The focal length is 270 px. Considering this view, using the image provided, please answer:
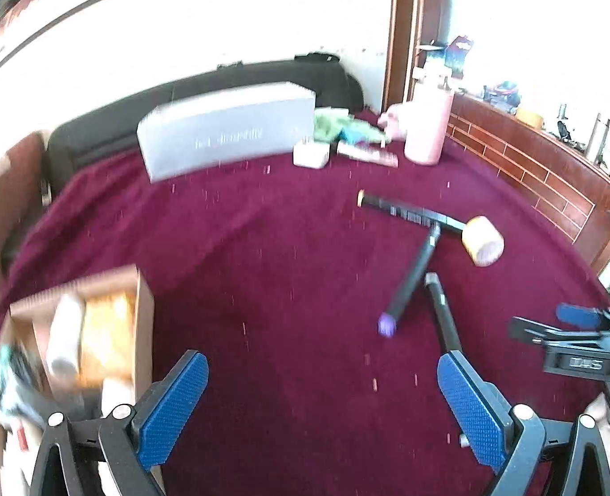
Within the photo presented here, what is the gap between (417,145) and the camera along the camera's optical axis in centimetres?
42.4

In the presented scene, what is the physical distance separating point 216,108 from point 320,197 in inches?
8.49

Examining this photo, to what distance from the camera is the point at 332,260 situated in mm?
260

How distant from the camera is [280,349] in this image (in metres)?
0.192

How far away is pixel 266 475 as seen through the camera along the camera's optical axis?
12.2cm

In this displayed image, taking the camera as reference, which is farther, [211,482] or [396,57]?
[396,57]

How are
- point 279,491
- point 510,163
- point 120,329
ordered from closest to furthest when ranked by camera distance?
point 279,491 < point 120,329 < point 510,163

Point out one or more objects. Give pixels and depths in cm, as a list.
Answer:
- maroon cloth (301, 251): 27.1 cm
- grey carton (225, 135): 39.3 cm
- small yellow jar (482, 240): 23.7 cm
- grey-tipped marker (444, 313): 19.4 cm
- pink bottle (426, 128): 39.5 cm
- purple-capped marker (411, 282): 22.0 cm

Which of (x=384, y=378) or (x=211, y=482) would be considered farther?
(x=384, y=378)

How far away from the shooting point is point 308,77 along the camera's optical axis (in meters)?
1.283

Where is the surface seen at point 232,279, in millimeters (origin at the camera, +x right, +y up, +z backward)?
(-67, -28, -244)

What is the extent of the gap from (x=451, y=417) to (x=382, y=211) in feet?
0.790

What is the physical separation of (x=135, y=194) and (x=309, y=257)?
31.3cm

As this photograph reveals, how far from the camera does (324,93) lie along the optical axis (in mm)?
1334

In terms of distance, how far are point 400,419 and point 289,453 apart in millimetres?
77

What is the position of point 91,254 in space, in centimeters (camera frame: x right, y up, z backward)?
(-27.8, 0.1, -27.5)

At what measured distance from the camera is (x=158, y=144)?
14.30 inches

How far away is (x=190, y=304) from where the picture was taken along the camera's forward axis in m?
0.222
